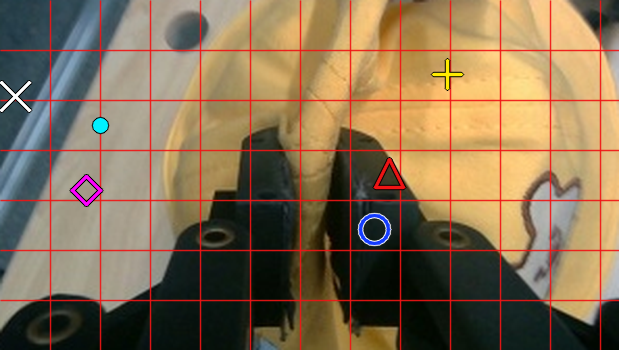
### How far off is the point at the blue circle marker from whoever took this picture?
It's roughly 8.2 cm from the lens.

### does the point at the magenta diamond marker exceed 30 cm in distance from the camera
Yes

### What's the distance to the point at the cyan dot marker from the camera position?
It's roughly 46.7 cm from the lens.

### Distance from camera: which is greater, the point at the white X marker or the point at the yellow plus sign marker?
The more distant is the point at the white X marker.

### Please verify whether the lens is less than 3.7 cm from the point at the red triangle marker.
No

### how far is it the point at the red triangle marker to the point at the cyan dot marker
Somewhere around 44.9 cm.

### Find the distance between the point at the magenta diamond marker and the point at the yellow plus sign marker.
I get 40.5 cm.

